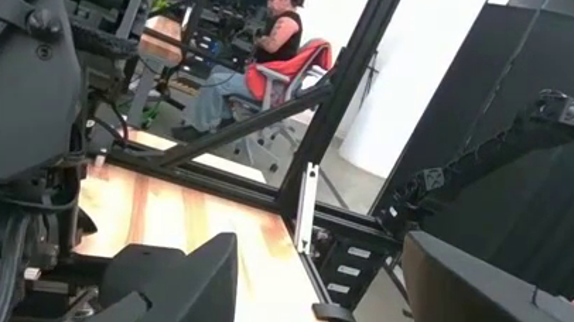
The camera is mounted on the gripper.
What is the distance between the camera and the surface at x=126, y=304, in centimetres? approx. 6.8 cm
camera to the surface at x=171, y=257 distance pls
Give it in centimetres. approx. 27.2 cm
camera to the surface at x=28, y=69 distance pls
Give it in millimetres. approx. 161 mm
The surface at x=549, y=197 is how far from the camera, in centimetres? approx. 204.5 cm
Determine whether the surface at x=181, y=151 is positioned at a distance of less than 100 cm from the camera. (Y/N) Y
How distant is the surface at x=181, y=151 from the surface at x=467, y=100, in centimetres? approx. 238.2 cm
